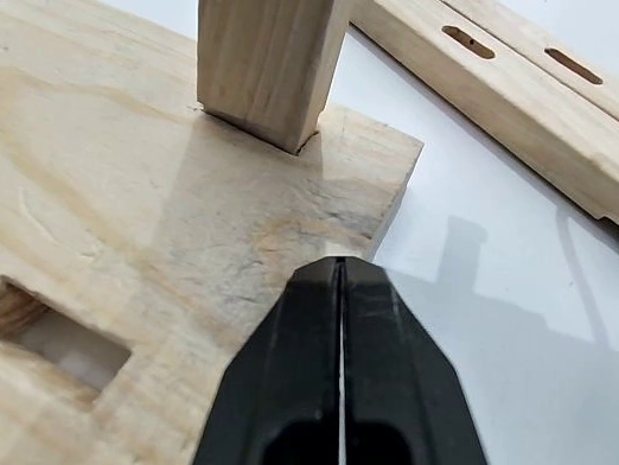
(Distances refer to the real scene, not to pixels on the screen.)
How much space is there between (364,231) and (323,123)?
4.7cm

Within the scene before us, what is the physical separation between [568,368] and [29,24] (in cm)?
23.0

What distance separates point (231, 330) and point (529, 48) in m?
0.205

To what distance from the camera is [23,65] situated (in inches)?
5.26

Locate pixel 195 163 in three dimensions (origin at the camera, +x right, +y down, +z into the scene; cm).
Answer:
(-3.5, -2.1, 11.5)

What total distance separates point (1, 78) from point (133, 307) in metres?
0.101

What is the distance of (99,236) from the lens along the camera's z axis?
0.098 m

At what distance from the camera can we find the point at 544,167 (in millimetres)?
153

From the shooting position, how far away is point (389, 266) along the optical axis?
0.422 feet

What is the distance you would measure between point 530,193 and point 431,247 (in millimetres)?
57

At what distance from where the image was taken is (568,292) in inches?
4.87

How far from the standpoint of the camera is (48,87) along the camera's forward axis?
128mm

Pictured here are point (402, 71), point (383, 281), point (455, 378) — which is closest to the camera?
point (455, 378)

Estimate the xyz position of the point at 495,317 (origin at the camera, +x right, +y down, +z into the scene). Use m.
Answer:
(0.063, 0.029, 0.117)

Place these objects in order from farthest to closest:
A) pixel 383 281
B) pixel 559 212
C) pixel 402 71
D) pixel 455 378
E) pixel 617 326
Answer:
pixel 402 71
pixel 559 212
pixel 617 326
pixel 383 281
pixel 455 378

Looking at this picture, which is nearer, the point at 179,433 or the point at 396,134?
the point at 179,433

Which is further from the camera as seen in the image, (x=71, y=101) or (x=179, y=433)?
(x=71, y=101)

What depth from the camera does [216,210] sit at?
0.105m

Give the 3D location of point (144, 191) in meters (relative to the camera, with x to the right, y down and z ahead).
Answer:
(-0.047, -0.012, 0.107)

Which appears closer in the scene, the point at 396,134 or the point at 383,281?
the point at 383,281

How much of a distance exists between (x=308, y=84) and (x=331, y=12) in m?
0.024

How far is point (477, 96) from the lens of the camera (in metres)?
0.168

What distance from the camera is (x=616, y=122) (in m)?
0.152
